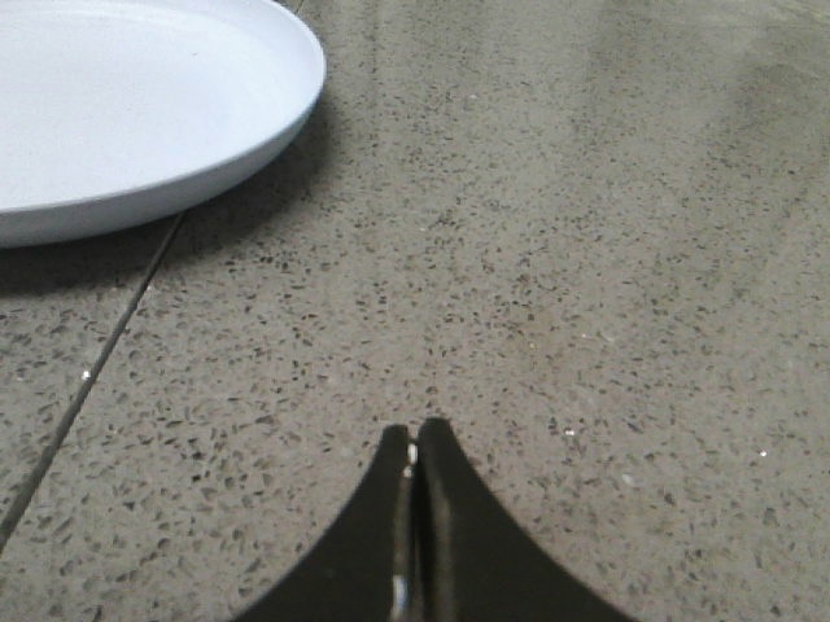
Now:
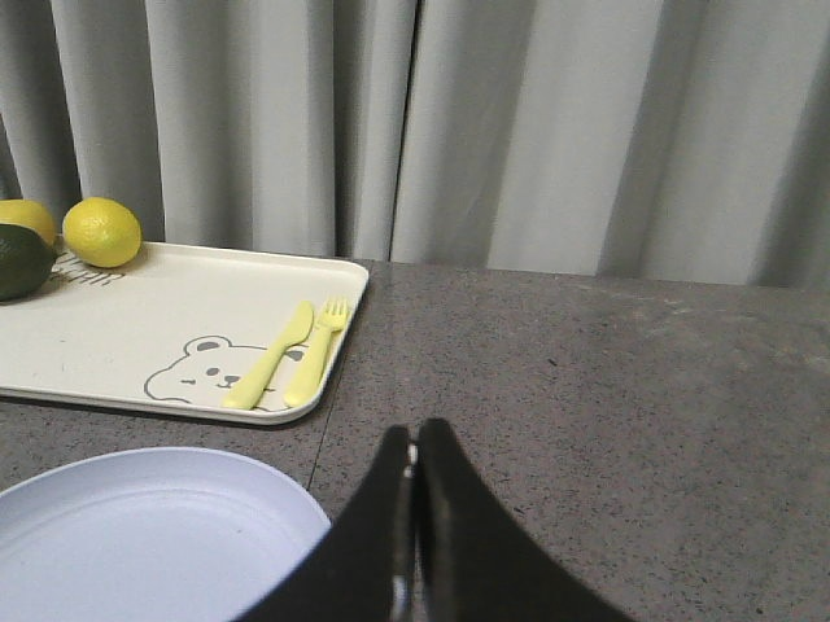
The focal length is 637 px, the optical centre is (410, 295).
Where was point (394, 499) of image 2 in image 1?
on the gripper
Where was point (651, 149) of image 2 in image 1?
out of view
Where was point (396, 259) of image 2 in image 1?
out of view
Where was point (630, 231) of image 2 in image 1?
out of view
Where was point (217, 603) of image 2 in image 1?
[168, 109]
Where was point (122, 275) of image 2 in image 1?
out of view
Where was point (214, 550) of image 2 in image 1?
[165, 72]
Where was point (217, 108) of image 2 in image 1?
out of view
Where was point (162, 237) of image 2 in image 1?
out of view
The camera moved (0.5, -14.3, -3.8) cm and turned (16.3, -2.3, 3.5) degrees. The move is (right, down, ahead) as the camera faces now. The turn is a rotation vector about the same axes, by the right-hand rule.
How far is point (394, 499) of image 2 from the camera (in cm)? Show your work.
In image 1: it moves with the camera, so can't triangulate
Estimated depth ~ 8.6 cm
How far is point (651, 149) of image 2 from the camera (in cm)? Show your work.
In image 1: out of view, so can't triangulate
Estimated depth ~ 66.9 cm
